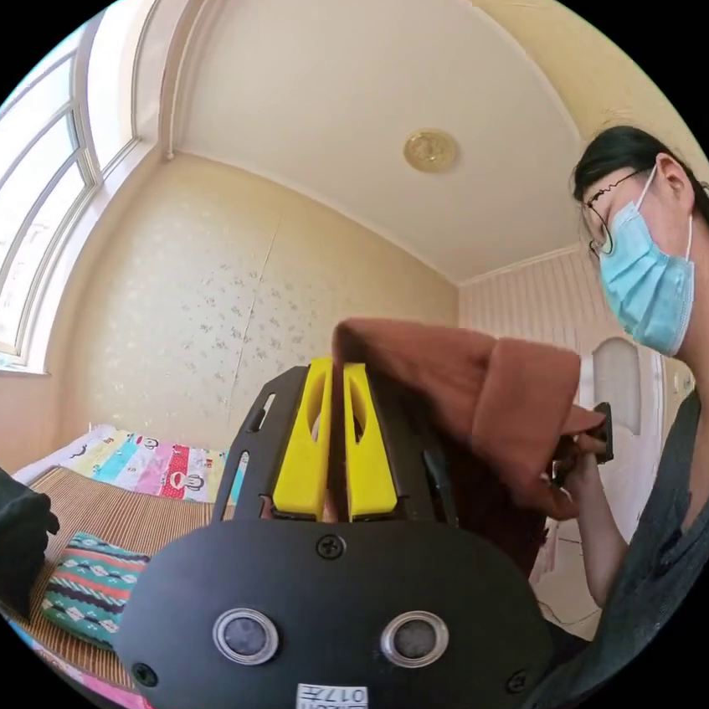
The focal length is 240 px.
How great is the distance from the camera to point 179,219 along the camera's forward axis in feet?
4.876

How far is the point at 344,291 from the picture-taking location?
2332 mm

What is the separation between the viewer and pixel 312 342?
7.073 ft

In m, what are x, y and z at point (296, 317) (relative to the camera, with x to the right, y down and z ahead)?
(-0.520, -0.338, 2.082)

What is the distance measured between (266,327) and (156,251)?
1180 mm

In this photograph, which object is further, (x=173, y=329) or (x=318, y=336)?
(x=318, y=336)

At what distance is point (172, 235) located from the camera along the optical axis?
1.467 meters

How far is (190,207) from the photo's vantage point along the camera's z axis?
5.020 ft

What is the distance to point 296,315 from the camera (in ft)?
6.834

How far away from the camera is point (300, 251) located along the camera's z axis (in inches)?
82.52

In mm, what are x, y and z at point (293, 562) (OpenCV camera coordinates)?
(-14, 48, 40)

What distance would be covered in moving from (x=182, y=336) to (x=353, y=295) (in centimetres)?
164.7

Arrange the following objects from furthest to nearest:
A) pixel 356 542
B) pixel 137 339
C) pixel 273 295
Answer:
pixel 273 295 > pixel 137 339 > pixel 356 542

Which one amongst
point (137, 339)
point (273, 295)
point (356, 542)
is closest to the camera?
point (356, 542)

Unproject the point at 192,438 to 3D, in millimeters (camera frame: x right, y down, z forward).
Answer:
(-1300, 663, 1542)

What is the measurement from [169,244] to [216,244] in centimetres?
41.1

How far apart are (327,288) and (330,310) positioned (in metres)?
0.216

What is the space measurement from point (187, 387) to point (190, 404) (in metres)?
0.136

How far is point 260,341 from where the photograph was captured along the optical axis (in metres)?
1.911

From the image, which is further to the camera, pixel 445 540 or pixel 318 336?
pixel 318 336

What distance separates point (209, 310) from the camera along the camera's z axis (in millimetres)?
1678

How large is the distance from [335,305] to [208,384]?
53.68 inches

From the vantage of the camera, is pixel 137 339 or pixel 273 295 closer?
pixel 137 339
